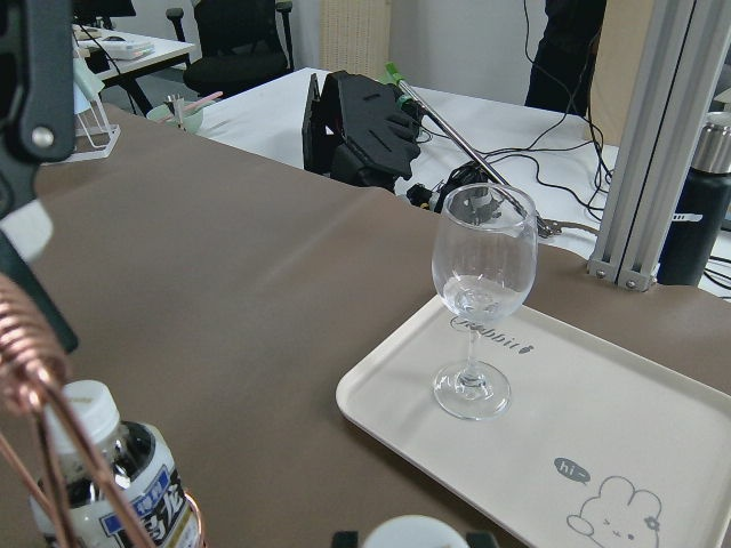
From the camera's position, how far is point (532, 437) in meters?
0.445

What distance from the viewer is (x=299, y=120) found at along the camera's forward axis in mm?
1337

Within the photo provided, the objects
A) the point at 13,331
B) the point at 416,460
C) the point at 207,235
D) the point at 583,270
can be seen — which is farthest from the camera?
the point at 207,235

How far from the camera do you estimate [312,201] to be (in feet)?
2.594

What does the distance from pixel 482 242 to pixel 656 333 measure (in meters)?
0.283

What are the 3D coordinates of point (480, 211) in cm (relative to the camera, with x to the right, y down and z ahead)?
(8.4, -4.5, 39.2)

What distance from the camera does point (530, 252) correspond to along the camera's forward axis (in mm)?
376

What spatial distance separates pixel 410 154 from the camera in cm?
94.1

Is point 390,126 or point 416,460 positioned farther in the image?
point 390,126

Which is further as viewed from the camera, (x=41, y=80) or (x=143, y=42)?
(x=143, y=42)

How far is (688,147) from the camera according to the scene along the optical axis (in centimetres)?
47.8

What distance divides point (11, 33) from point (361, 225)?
0.613m

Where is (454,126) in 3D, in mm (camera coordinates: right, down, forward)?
(207, -347, 1253)

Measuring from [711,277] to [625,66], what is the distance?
0.494 m

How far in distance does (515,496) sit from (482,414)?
7.7 centimetres

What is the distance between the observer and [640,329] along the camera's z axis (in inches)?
21.13

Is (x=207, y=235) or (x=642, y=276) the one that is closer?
(x=642, y=276)

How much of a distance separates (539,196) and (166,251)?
2.142ft

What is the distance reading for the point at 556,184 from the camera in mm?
1003

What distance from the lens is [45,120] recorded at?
0.126 meters

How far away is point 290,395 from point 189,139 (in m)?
0.686

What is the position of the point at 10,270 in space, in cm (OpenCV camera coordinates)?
(-8.3, -0.1, 12.2)

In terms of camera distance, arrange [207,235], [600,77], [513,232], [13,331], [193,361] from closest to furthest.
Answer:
[13,331]
[513,232]
[193,361]
[207,235]
[600,77]
